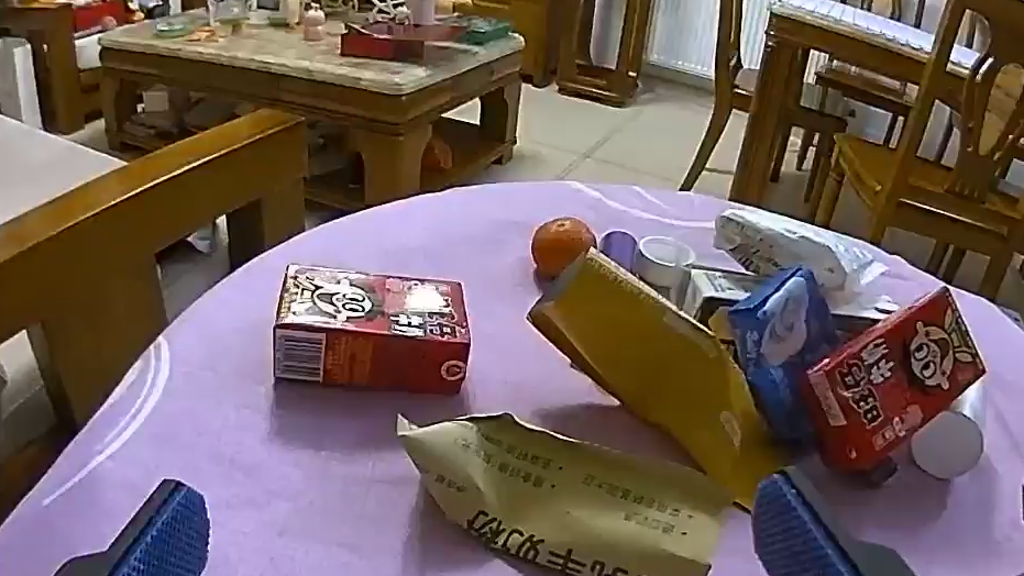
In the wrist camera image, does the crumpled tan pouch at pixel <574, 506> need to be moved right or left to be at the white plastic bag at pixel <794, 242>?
Right.
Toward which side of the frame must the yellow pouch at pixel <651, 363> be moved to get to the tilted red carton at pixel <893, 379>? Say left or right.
Right.
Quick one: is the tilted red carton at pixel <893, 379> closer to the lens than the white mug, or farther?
Closer.
